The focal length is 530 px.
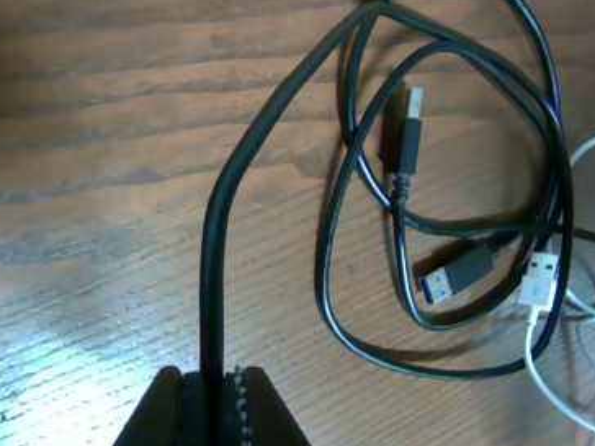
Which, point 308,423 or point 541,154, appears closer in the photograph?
point 308,423

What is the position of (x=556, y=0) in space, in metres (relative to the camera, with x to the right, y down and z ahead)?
(0.121, -0.105, 0.269)

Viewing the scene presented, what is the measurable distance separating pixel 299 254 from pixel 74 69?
0.332ft

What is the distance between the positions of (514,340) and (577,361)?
59 mm

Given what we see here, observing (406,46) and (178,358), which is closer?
(178,358)

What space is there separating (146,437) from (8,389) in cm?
10.4

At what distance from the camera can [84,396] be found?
6.21 inches

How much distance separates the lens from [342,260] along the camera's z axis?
211 millimetres

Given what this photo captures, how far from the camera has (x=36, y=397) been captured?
0.15m

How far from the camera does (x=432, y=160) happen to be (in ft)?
0.76

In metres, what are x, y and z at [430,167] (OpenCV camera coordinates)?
(0.054, -0.023, 0.233)

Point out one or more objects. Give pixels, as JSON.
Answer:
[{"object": "black cable", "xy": [219, 200]}]

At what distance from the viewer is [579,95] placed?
0.29 metres

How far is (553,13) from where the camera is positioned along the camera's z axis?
0.27 m

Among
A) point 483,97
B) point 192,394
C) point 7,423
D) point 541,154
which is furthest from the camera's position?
point 541,154

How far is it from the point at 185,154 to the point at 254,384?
0.10 m

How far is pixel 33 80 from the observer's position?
140mm

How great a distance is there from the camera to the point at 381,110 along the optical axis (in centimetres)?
21.5
